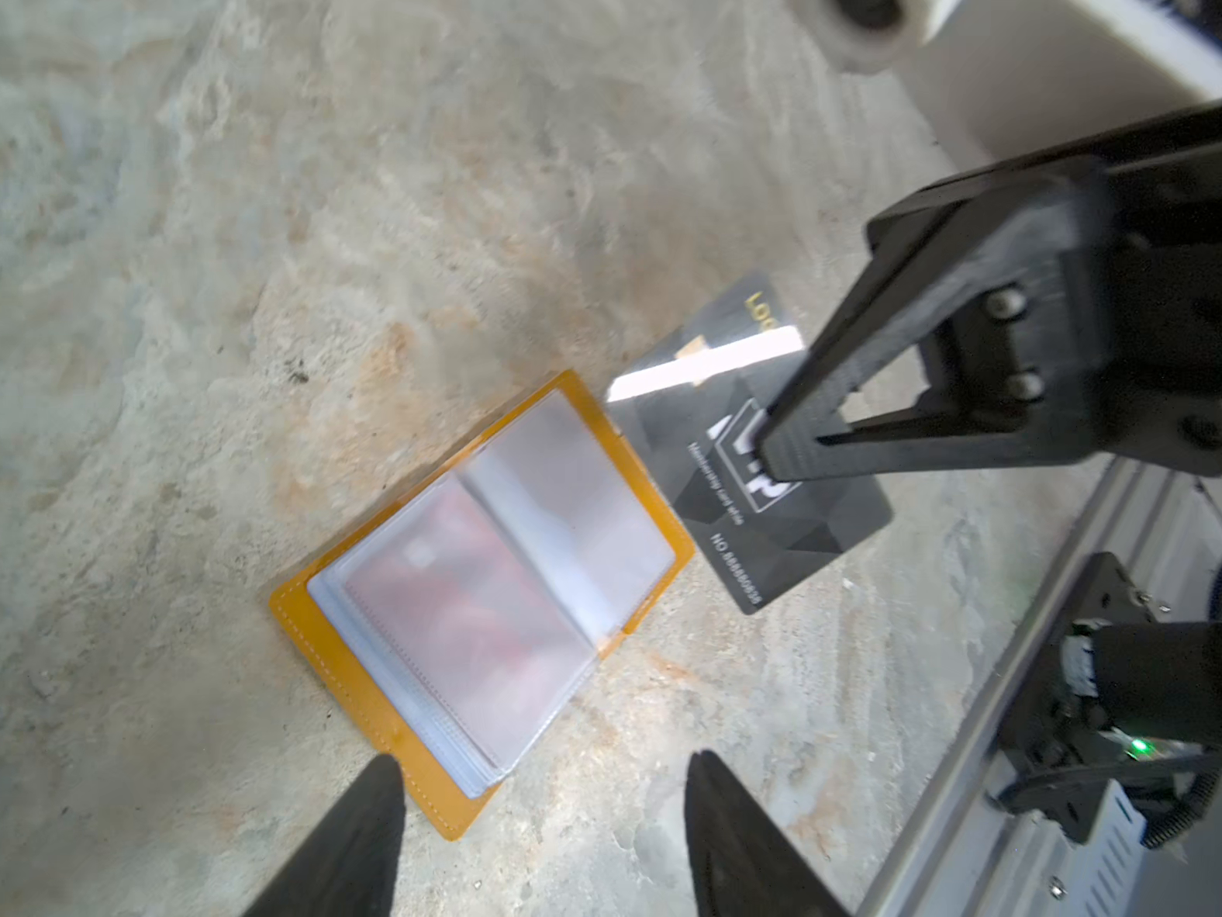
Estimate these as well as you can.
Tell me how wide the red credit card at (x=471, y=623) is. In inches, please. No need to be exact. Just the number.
2
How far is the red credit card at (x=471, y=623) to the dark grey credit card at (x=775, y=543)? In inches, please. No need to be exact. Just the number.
4
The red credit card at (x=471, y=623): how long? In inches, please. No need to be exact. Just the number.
4
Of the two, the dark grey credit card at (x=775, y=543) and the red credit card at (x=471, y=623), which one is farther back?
red credit card
